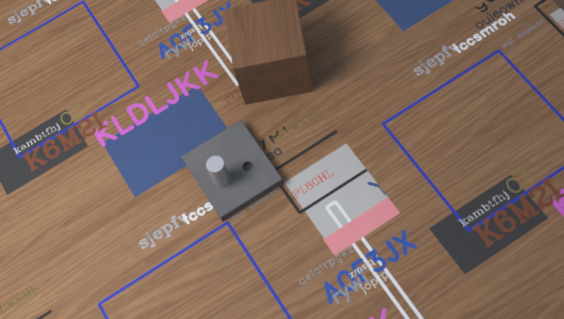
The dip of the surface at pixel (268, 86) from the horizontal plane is 90°.
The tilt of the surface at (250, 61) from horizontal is 1°.
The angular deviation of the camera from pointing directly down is 26°.
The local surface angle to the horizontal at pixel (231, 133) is 0°.
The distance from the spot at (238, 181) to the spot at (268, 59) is 4 in.
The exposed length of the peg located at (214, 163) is 1 in.
